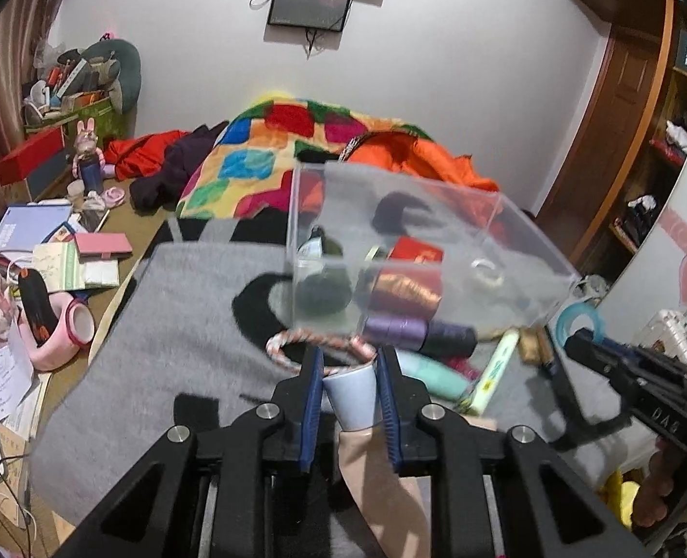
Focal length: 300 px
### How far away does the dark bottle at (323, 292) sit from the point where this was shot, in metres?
~0.192 metres

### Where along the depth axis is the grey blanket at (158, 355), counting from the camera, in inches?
~6.9 inches

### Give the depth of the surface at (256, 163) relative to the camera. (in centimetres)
~64.7 centimetres

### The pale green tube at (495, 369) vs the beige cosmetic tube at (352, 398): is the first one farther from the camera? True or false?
true

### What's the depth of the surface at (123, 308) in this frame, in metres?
~0.206 metres

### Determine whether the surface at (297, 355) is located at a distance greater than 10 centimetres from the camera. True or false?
true

